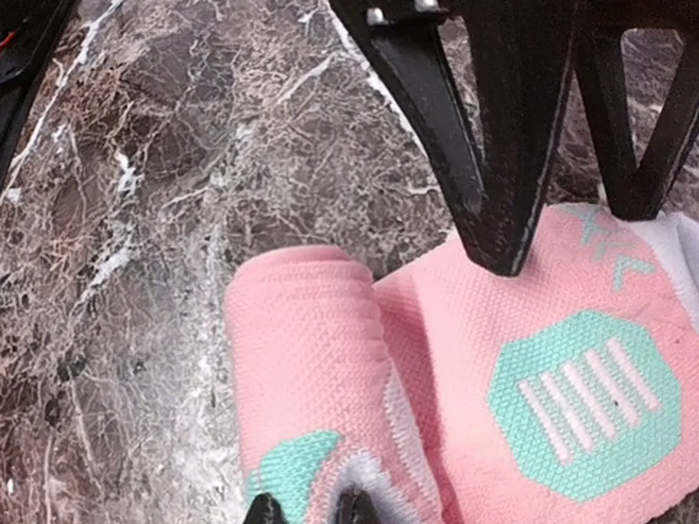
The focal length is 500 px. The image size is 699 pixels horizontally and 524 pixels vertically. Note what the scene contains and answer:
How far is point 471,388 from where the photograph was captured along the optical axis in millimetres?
114

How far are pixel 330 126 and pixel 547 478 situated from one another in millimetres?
141

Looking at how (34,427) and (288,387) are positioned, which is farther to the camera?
(34,427)

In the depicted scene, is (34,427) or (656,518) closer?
(656,518)

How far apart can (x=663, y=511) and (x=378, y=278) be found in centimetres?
10.4

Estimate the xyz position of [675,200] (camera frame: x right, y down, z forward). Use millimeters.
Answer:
(110, -21, 142)

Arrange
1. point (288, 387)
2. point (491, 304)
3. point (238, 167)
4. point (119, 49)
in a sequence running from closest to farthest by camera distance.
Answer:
point (288, 387) → point (491, 304) → point (238, 167) → point (119, 49)

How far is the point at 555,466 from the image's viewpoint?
101mm

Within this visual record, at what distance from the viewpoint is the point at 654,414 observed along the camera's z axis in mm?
102

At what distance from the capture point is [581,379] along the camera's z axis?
109 millimetres

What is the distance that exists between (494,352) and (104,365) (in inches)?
4.81

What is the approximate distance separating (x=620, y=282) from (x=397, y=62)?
7.9 centimetres

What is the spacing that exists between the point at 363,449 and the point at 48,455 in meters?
0.12

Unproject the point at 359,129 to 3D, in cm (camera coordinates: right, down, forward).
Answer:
(0.4, -4.9, 18.1)

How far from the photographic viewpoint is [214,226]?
170 millimetres

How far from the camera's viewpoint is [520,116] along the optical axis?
0.08m

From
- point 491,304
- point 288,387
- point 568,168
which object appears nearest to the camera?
point 288,387

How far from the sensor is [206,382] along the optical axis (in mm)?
141

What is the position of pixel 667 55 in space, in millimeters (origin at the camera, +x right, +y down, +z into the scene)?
(142, -90, 176)

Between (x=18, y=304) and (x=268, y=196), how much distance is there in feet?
0.37

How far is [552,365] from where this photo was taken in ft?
0.37

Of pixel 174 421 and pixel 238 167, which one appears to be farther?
pixel 238 167

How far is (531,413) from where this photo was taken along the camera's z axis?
0.11 meters
